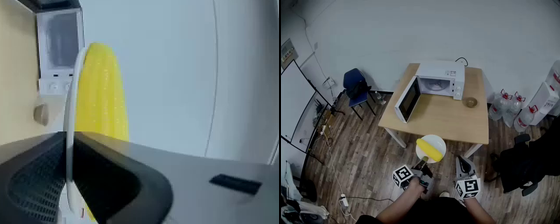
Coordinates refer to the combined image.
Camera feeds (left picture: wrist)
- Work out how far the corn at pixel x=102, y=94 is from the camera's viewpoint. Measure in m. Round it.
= 0.12
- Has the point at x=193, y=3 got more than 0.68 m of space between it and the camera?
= yes
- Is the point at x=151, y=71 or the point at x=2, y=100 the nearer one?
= point at x=2, y=100
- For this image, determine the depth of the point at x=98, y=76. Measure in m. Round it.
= 0.12
